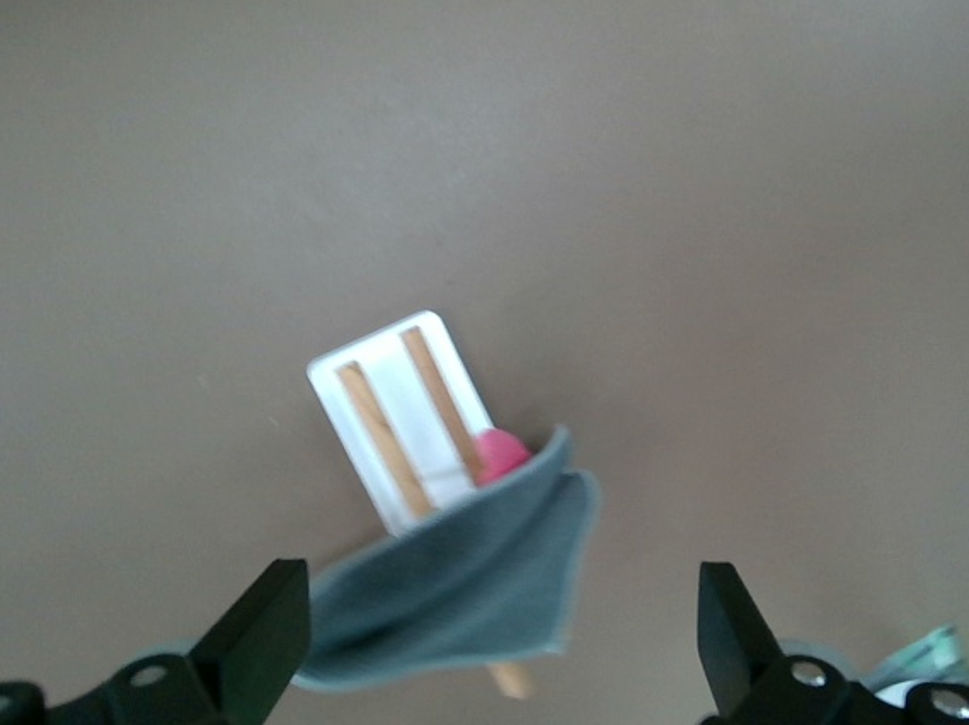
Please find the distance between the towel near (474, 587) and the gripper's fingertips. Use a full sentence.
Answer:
The towel near (474, 587) sits 10.3 inches from the gripper's fingertips.
